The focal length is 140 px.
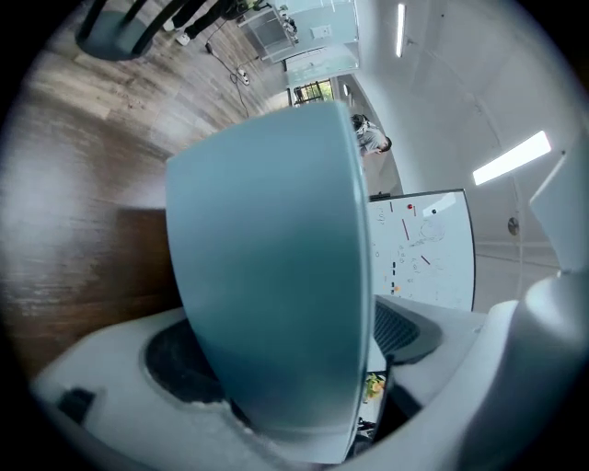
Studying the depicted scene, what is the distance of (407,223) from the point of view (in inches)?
28.21

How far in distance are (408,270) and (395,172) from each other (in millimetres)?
2956

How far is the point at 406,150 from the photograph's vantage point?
2402mm

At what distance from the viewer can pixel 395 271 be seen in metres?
0.724

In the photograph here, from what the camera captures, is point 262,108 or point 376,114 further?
point 376,114

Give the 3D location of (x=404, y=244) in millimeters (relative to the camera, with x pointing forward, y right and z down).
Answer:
(716, 657, 66)

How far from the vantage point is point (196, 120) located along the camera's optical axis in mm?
702

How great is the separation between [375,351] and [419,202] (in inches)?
40.71

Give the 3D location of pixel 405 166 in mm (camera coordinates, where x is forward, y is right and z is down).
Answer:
(2426, 2419, -1488)

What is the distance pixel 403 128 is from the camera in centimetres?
238.7

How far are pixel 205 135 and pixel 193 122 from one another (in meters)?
0.131

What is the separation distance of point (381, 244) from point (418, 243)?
0.782 ft

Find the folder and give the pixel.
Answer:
[268,277]

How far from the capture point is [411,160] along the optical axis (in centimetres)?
236.3

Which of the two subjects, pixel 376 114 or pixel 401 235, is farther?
pixel 376 114

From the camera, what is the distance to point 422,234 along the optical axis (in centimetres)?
67.7

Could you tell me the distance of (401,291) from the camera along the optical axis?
2.289 feet
